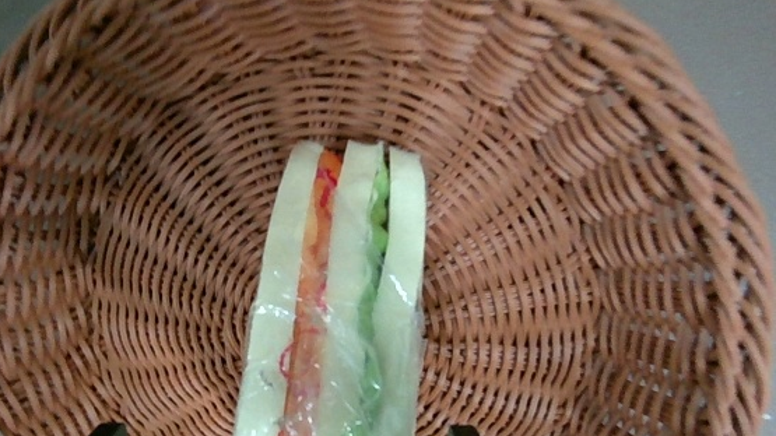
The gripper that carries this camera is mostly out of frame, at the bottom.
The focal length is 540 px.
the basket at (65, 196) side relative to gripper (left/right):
left
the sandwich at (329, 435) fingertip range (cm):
2.3
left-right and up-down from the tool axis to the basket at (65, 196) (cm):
9.6 to the left and 6.7 up
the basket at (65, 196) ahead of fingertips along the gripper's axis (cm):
6.9
